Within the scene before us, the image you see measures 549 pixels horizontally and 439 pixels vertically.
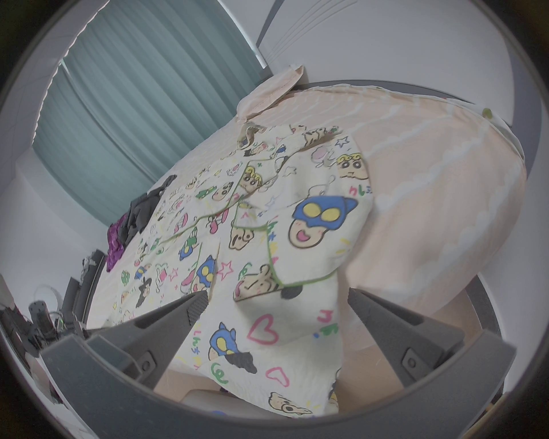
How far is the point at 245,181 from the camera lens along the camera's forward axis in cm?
21.5

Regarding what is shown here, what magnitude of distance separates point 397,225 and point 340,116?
0.272 meters

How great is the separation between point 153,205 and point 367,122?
77.5 centimetres

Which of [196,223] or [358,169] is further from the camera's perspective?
[196,223]

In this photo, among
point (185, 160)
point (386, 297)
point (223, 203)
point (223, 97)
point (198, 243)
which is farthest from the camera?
point (223, 97)

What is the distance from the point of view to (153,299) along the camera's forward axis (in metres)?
0.180

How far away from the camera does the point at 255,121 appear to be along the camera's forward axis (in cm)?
55.1

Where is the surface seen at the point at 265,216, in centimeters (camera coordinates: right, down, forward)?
(-0.9, -0.4, 15.3)

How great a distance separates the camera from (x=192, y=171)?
524 millimetres

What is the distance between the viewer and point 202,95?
1084 mm

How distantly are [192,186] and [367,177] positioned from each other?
0.422 meters

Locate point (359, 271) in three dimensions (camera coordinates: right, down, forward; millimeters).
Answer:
(63, 38, 97)

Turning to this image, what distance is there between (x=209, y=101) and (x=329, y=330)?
176.7 centimetres

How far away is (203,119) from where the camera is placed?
124.1 cm

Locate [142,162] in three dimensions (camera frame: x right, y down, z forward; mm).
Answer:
(-1569, -677, 1322)

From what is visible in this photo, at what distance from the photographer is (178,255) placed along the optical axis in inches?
8.28

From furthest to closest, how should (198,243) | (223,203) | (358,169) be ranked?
(223,203) → (198,243) → (358,169)

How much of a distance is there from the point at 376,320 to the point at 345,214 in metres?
0.067

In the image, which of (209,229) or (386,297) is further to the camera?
(209,229)

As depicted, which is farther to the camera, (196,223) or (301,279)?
(196,223)

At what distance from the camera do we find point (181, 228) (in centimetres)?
25.6

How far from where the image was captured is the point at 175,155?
139.6 centimetres

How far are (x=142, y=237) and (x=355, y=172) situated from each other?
2.045 feet
